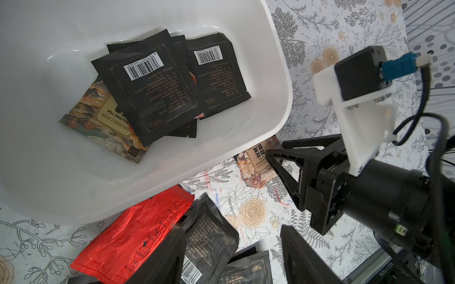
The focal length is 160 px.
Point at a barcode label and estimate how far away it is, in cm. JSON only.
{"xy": [144, 66], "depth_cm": 16.3}
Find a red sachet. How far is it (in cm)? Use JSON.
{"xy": [114, 255], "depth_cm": 14.5}
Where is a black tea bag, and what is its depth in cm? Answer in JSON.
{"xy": [211, 49], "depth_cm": 19.8}
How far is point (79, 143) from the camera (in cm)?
15.8
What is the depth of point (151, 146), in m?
0.181
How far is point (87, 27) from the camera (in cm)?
14.7
